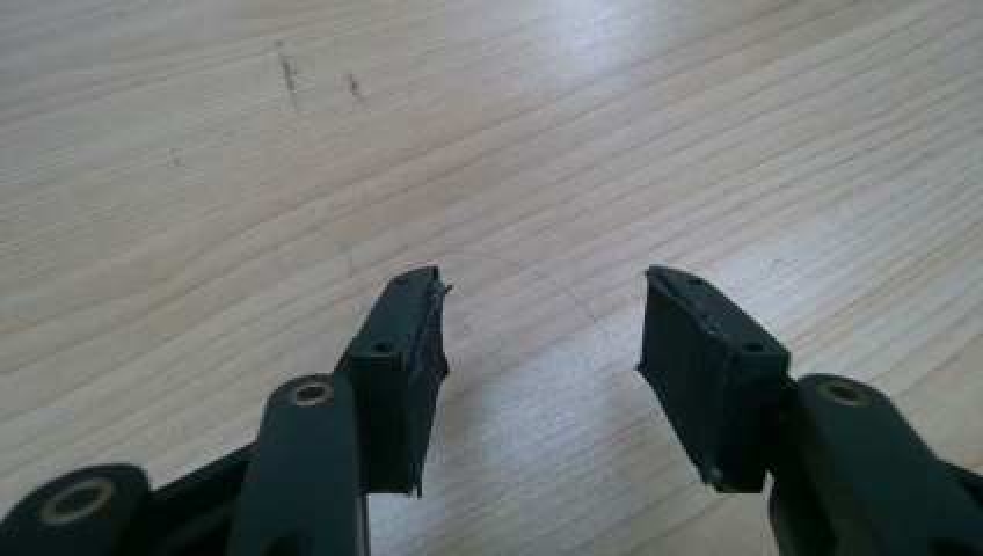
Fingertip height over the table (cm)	1.7
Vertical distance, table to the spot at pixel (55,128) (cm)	0.0
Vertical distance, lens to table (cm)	12.1
